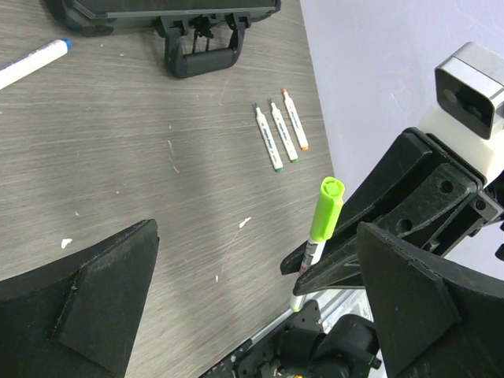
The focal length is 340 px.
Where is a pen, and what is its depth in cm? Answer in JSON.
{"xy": [277, 114], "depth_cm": 55.5}
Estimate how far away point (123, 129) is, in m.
0.356
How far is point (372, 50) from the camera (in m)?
0.637
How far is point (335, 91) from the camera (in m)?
0.695
